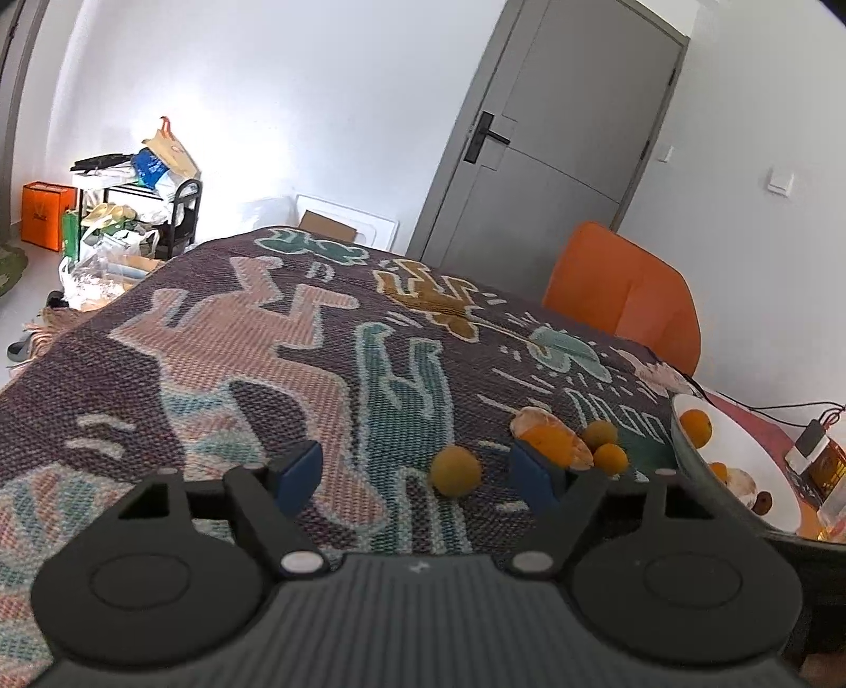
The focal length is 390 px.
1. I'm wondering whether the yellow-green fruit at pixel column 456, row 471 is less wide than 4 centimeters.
Yes.
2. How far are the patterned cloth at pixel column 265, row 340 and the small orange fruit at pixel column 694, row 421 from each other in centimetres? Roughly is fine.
40 centimeters.
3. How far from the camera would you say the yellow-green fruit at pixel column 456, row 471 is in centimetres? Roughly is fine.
19 centimeters.
